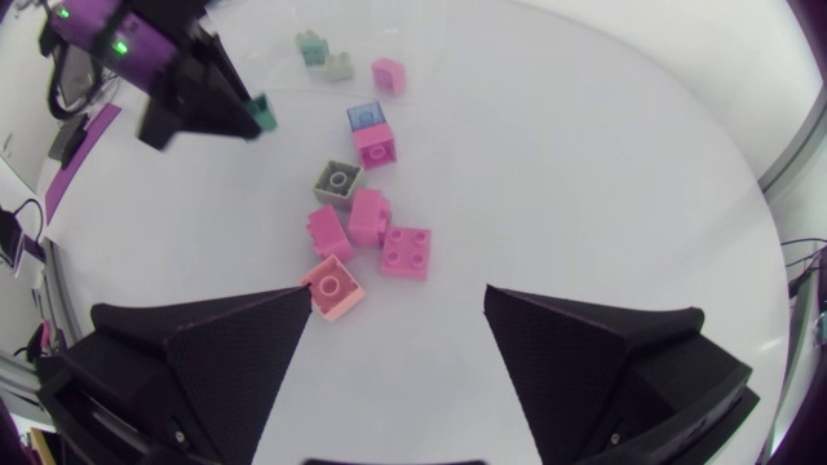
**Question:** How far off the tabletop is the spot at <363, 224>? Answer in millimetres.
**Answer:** It's 30 millimeters up.

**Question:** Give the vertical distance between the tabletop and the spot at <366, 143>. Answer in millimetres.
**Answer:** It's 30 millimeters up.

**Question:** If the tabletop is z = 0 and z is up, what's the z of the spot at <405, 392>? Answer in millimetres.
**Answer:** Its height is 0 millimeters.

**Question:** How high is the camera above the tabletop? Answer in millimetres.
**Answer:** The camera is at 200 millimeters.

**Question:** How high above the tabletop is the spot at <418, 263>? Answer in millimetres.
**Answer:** Its height is 19 millimeters.

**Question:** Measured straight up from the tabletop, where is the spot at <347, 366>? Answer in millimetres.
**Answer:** Its height is 0 millimeters.

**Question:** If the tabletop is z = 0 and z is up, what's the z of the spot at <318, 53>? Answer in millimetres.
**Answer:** It's 21 millimeters up.

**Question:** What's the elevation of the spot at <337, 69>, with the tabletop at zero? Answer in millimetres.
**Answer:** Its height is 18 millimeters.

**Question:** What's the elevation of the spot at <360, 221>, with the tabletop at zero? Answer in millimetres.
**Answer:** Its height is 30 millimeters.

